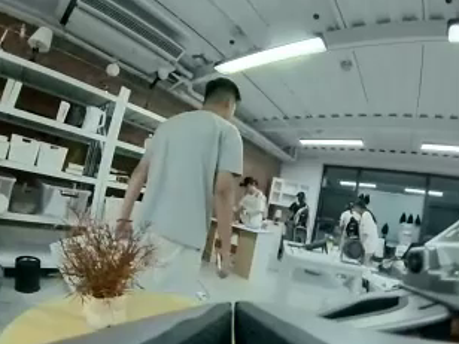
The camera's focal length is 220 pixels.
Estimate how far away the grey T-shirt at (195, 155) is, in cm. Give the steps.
Real size ≈ 57.0 cm
Endpoints: (156, 232), (217, 114)
Size in the image = √((217 - 156)² + (232 - 114)²) = 133 px
Distance from the camera = focal length · real size / size in the image = 220 · 57.0 / 133 = 94.3 cm
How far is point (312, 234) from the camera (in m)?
4.97
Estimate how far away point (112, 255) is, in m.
0.40
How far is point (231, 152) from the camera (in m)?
0.94
